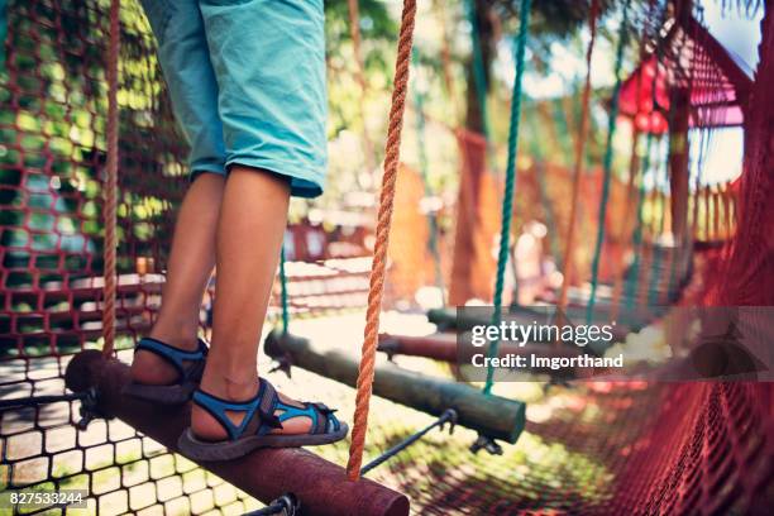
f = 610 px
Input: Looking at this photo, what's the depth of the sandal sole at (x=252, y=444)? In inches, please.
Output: 29.3 in
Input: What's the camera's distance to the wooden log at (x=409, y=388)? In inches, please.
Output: 44.6 in
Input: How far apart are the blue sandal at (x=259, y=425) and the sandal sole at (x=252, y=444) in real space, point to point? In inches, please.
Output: 0.9 in
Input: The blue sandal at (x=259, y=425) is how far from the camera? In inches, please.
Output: 29.6 in
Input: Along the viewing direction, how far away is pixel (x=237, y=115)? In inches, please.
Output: 29.2 in
